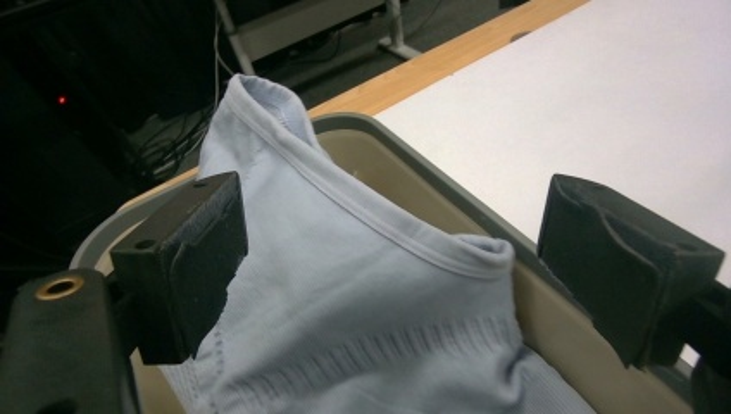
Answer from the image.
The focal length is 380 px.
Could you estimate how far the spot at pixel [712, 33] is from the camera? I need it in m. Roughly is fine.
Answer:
0.40 metres.
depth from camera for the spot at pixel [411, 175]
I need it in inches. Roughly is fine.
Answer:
9 inches.
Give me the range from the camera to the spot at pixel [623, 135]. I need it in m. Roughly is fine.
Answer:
0.32 metres.
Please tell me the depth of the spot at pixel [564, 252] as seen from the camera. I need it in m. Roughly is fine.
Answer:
0.09 metres.
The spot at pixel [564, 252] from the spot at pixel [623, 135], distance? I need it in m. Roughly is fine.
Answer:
0.29 metres.
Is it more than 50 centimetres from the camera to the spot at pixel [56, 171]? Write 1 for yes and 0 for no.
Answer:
1
